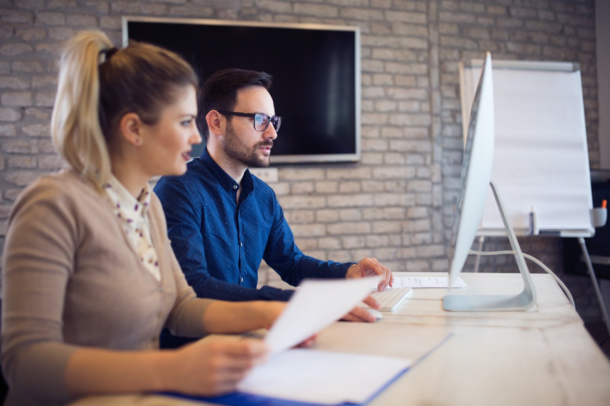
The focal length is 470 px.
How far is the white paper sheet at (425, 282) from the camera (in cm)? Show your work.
Endpoints: (393, 282), (464, 282)
True size ~ 22.2 cm
Size in the image = 464 - 393 = 71 px
Distance from the camera = focal length * true size / size in the image = 470 * 22.2 / 71 = 147.0 cm
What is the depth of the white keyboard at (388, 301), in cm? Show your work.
Endpoints: (370, 295), (412, 290)
True size ~ 11.2 cm
Size in the image = sqrt((412 - 370)**2 + (295 - 290)**2) = 42 px
Distance from the camera = focal length * true size / size in the image = 470 * 11.2 / 42 = 125.3 cm
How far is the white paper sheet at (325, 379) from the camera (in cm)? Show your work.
Endpoints: (238, 388), (411, 362)
True size ~ 25.4 cm
Size in the image = sqrt((411 - 238)**2 + (388 - 362)**2) = 175 px
Distance from the camera = focal length * true size / size in the image = 470 * 25.4 / 175 = 68.2 cm
